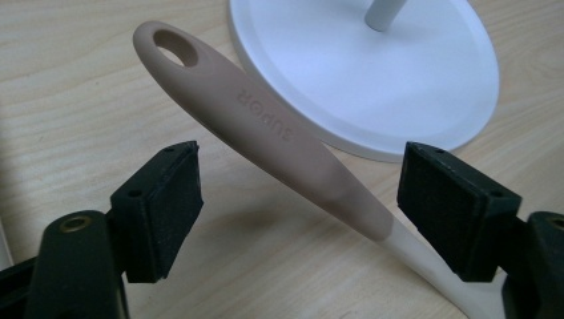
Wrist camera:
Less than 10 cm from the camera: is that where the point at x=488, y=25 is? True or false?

false

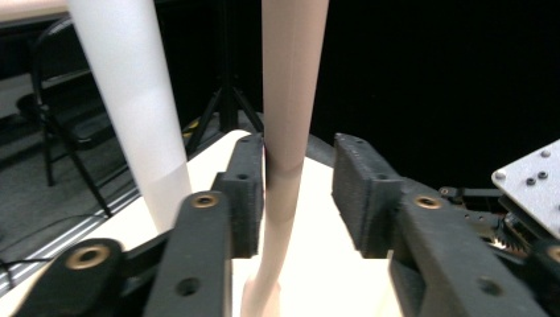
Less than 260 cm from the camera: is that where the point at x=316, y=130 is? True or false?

true

